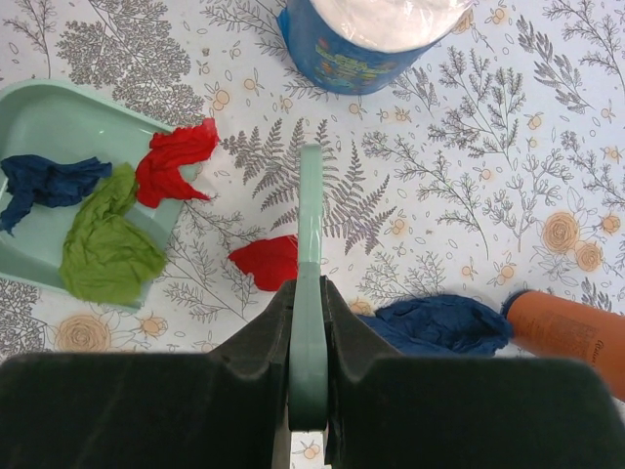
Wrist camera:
**Question:** What depth does the camera see the point at (234, 37) at?
**Answer:** around 304 millimetres

**Question:** Looking at this photo, would you say the point at (34, 256) is nearer to the camera than the point at (472, 338)? Reply YES or NO.
**Answer:** YES

**Question:** Is the camera closer to the point at (573, 36) than to the point at (165, 178)? Reply YES or NO.
**Answer:** NO

**Question:** Give the depth of the point at (361, 301) relative to the camera.
**Answer:** around 339 millimetres

**Question:** How much distance lies between the point at (186, 294) and the point at (234, 37), point to point?
**Answer:** around 211 millimetres

